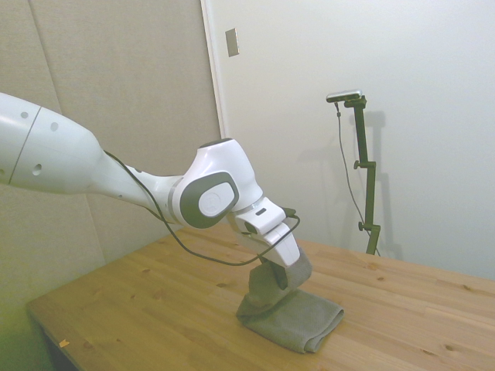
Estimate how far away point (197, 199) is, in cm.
49.1
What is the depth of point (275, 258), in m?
0.574
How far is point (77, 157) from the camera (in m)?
0.396
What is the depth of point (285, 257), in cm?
54.3
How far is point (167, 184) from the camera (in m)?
0.566
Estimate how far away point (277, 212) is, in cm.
55.2
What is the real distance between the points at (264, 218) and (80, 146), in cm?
30.8
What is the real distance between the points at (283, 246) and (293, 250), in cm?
2.2
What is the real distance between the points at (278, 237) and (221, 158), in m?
0.172
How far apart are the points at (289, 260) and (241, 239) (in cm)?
16.6
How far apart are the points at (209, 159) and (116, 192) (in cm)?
17.1
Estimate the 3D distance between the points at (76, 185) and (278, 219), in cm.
31.9
